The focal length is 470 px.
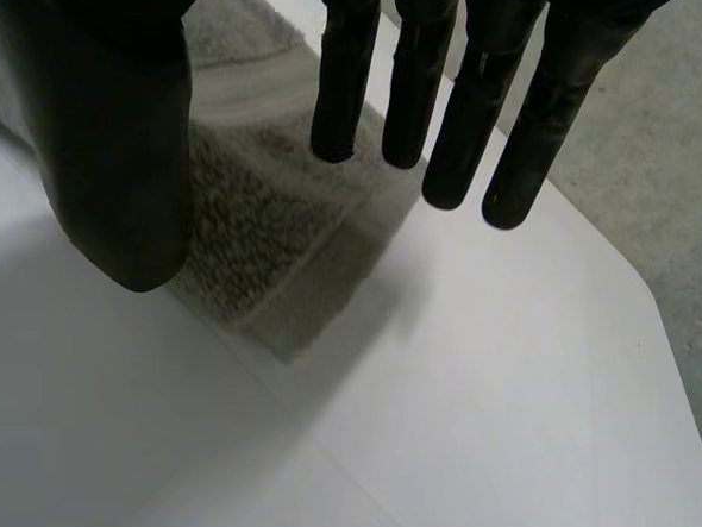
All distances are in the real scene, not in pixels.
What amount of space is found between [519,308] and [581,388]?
5.4 centimetres

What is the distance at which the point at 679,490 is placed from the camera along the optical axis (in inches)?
10.73

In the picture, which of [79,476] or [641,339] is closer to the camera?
[79,476]

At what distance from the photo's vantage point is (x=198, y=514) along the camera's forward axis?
106 mm

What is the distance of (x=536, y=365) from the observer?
23.8 centimetres

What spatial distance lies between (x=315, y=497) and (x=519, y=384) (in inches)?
5.02

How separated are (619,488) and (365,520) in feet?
0.525

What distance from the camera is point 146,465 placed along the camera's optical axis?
10.7 cm

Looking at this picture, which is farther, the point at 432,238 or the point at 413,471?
the point at 432,238

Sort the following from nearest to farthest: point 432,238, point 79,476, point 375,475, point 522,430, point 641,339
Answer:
point 79,476 → point 375,475 → point 522,430 → point 432,238 → point 641,339

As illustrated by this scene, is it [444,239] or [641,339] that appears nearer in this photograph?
[444,239]

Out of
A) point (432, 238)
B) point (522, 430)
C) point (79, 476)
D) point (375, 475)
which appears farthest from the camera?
point (432, 238)

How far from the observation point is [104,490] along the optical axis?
99 mm

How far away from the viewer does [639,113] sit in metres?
0.527

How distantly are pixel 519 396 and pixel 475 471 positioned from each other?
0.057 metres

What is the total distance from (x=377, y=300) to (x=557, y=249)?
0.270 meters

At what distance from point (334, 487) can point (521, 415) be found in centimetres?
10.8

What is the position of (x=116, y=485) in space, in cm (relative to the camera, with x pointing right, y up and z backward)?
(-5.1, -4.8, -10.1)

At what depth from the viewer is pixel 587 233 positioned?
1.733ft

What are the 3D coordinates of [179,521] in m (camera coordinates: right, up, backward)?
(-0.038, -0.057, -0.104)

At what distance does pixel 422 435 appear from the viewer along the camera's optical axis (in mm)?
161

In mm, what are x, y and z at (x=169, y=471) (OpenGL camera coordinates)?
(-42, -48, -109)

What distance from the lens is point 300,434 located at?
13.2cm
